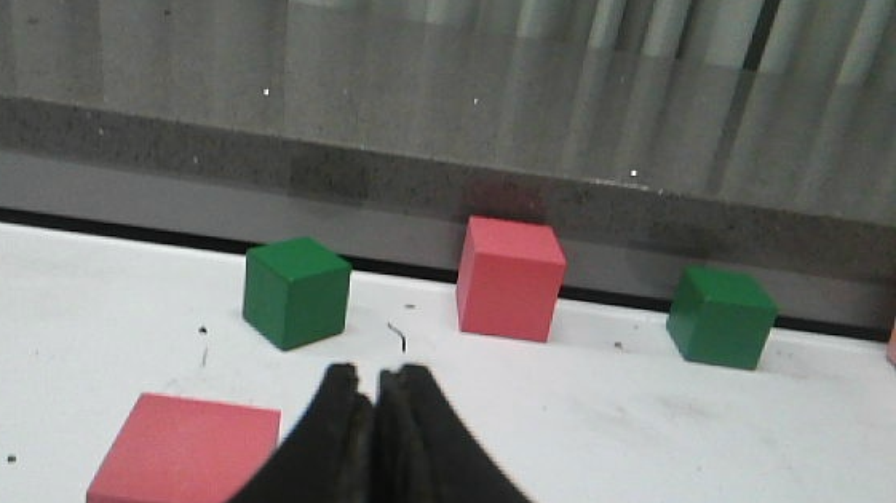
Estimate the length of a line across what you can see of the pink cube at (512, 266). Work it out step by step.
Physical span ≈ 8.2 cm
Endpoints: (503, 336), (518, 222)
Span in the image = √((518 − 503)² + (336 − 222)²) = 115 px
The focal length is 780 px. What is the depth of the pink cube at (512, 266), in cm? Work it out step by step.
Distance from the camera = focal length × physical span ÷ span in the image = 780 × 8.2 ÷ 115 = 55.6 cm
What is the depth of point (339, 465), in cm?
9.0
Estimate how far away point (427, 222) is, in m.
0.579
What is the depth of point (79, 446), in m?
0.380
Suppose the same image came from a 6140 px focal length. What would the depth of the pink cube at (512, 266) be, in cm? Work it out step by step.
Distance from the camera = focal length × physical span ÷ span in the image = 6140 × 8.2 ÷ 115 = 437.8 cm
